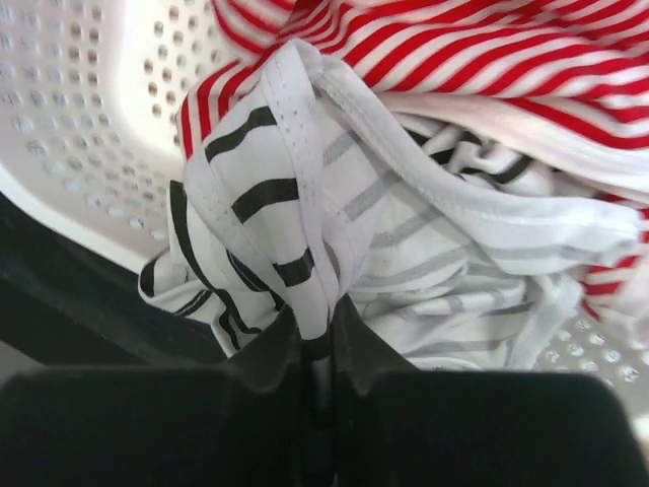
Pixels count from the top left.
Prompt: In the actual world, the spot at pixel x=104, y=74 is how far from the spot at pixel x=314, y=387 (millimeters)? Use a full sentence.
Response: Going straight from the spot at pixel x=104, y=74 to the spot at pixel x=314, y=387 covers 225 millimetres.

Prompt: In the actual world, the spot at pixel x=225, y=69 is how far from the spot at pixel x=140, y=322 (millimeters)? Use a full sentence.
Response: Going straight from the spot at pixel x=225, y=69 to the spot at pixel x=140, y=322 covers 208 millimetres.

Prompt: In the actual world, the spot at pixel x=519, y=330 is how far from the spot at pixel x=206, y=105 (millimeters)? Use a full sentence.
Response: Going straight from the spot at pixel x=519, y=330 to the spot at pixel x=206, y=105 covers 167 millimetres.

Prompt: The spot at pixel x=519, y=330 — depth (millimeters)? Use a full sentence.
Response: Looking through the camera, the spot at pixel x=519, y=330 is about 180 millimetres away.

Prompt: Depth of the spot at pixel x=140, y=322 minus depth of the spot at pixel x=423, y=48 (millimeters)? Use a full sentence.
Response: Seen from the camera, the spot at pixel x=140, y=322 lies further off than the spot at pixel x=423, y=48 by about 165 millimetres.

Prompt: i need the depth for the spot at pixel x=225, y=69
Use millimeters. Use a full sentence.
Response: The spot at pixel x=225, y=69 sits 156 millimetres from the camera.

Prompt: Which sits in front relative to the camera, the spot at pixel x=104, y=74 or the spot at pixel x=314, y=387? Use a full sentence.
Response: Out of the spot at pixel x=104, y=74 and the spot at pixel x=314, y=387, closest to the camera is the spot at pixel x=314, y=387.

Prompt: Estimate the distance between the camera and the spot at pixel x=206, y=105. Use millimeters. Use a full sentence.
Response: From the viewpoint of this photo, the spot at pixel x=206, y=105 is 158 millimetres away.

